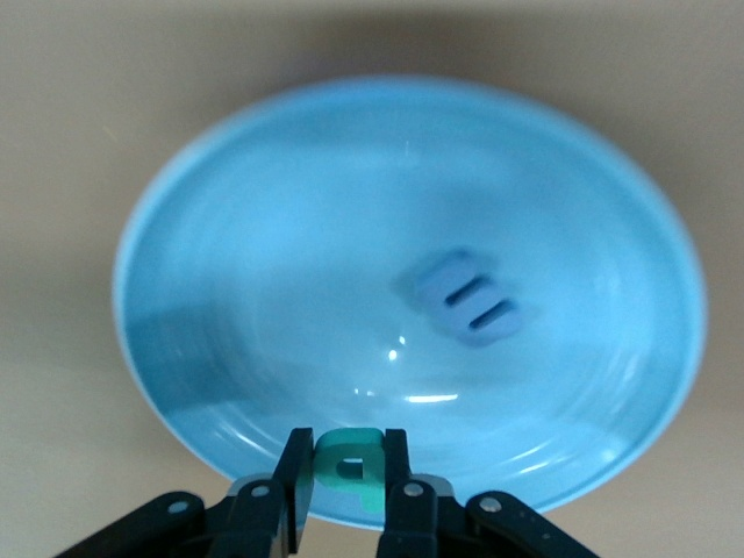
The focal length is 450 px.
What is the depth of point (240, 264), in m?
0.161
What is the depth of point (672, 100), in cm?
12.9
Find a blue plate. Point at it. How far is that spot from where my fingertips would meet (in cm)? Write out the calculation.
Where the fingertips would meet: pixel (347, 454), depth ≈ 16.4 cm
Blue plate: pixel (292, 233), depth ≈ 15.4 cm
Ahead = object depth − fingertip depth = 15.4 − 16.4 = -1.0 cm
Right of the fingertips ≈ -1.8 cm
Down from the fingertips ≈ -8.0 cm
Distance = √(ahead² + right² + down²) = √((-1.0)² + (-1.8)² + (-8.0)²) = 8.3 cm
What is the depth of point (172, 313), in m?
0.164
